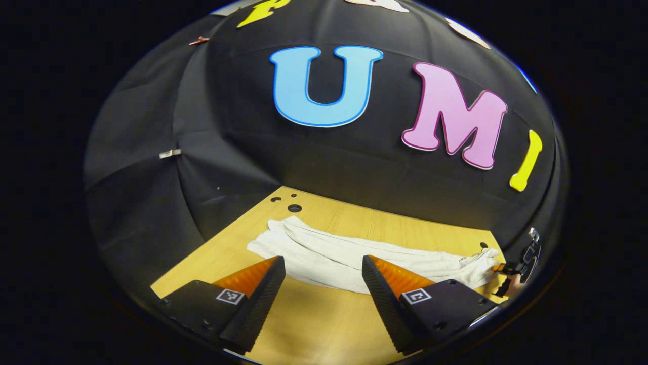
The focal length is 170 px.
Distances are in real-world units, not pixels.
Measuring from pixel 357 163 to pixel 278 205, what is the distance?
0.34m

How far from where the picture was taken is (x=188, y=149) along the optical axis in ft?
1.64

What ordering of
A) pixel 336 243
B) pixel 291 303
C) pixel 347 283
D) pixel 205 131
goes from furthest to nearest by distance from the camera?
pixel 205 131 > pixel 336 243 > pixel 347 283 > pixel 291 303

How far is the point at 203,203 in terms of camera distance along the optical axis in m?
0.63

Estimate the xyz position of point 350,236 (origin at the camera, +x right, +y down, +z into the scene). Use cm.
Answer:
(8.4, 17.9, 47.8)

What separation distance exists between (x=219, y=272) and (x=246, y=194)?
0.51 metres

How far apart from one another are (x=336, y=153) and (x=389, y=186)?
0.21 metres

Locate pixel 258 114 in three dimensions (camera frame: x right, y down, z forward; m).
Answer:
(-0.225, -0.282, 0.480)

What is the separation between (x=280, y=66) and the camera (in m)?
0.35

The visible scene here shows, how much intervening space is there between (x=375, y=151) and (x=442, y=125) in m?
0.22

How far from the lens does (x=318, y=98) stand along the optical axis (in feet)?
1.28

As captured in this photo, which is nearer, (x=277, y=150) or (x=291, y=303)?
(x=291, y=303)

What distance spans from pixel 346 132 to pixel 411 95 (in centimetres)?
22.4

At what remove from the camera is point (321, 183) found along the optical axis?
0.62 metres

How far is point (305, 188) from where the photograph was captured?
67.4cm

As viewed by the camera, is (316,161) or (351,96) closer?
(351,96)

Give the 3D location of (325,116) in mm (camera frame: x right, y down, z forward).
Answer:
(4, -222, 418)

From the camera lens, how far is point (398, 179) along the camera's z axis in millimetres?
481

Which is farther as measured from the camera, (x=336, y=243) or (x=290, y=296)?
(x=336, y=243)

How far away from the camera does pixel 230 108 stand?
488mm

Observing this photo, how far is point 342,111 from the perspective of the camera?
394 millimetres

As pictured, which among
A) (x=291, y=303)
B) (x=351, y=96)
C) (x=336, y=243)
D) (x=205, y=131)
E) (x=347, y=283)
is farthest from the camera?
(x=205, y=131)

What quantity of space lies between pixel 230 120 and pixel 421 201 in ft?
2.66
